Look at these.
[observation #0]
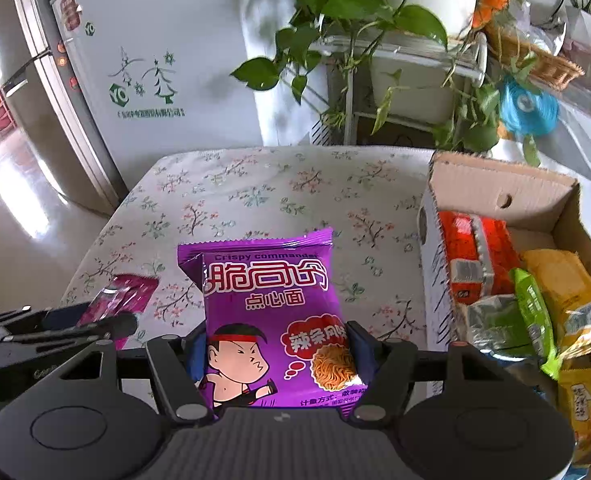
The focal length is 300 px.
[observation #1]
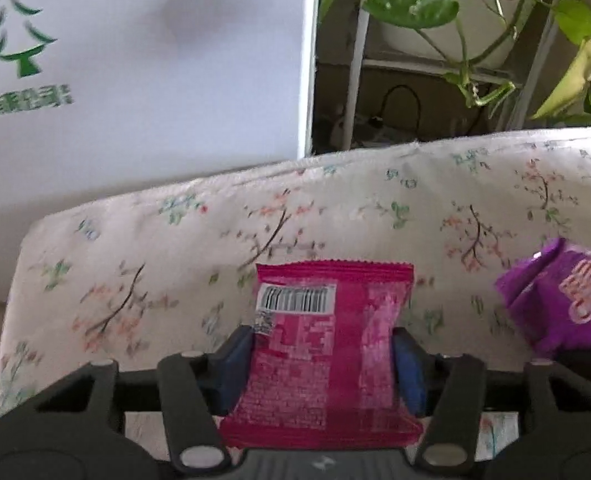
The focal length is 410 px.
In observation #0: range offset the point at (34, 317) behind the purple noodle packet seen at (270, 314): 0.06 m.
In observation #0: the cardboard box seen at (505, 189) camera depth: 0.25 m.
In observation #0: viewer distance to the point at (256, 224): 0.33 m.
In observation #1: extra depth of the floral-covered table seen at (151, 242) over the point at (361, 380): 0.09 m.
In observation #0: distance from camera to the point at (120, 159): 0.68 m.
